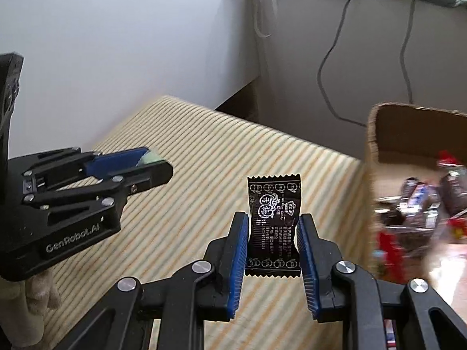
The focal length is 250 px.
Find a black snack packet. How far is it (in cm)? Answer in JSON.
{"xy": [274, 225], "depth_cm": 11.4}
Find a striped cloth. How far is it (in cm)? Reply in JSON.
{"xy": [196, 153], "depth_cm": 29.3}
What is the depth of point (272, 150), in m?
0.286
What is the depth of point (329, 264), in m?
0.080
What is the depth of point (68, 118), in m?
0.286
